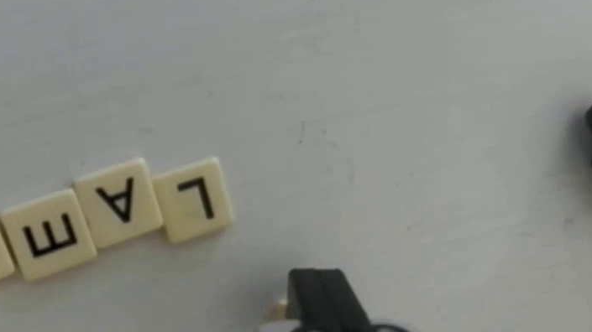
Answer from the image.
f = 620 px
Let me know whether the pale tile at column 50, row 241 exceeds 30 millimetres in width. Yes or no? No.
